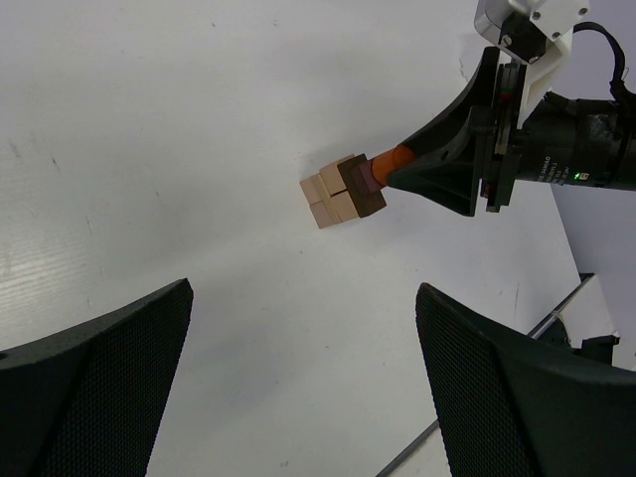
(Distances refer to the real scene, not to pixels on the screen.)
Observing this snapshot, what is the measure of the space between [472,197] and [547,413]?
0.850ft

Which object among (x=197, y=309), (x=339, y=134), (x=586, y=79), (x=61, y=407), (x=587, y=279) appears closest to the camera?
(x=61, y=407)

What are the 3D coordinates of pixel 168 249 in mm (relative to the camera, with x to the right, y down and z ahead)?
(-141, 9, 369)

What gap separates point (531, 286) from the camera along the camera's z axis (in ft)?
2.268

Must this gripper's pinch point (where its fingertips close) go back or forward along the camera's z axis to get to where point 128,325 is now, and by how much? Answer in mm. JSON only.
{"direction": "back", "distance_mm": 48}

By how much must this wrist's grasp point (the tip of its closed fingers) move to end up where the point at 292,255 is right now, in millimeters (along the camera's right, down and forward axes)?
(-21, -1, 291)

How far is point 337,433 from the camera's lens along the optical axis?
440mm

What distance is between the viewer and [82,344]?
0.277ft

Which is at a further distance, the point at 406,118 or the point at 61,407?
the point at 406,118

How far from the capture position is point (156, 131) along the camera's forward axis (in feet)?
1.241

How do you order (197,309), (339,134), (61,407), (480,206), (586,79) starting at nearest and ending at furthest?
(61,407), (197,309), (339,134), (480,206), (586,79)

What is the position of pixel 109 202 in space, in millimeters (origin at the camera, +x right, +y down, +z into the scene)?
(-186, -35, 348)

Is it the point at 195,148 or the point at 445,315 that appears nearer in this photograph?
the point at 445,315

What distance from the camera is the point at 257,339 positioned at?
405mm

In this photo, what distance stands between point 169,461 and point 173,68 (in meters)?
0.379

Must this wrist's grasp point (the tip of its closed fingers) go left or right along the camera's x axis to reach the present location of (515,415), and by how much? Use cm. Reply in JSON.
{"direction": "right", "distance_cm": 4.3}

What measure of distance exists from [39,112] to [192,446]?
32.5 centimetres

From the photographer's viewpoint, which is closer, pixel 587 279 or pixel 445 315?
pixel 445 315

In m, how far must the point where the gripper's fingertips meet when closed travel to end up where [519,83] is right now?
0.200

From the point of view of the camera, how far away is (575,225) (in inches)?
31.79

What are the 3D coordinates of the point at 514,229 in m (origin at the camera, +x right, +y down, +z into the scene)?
(0.352, -0.021, 0.687)

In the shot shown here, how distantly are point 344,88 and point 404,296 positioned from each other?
0.290m

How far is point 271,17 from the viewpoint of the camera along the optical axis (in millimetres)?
470

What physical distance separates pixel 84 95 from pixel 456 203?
342mm

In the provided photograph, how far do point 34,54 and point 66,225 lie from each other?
0.151 m

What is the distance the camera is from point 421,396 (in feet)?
1.692

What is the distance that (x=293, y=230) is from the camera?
44.6cm
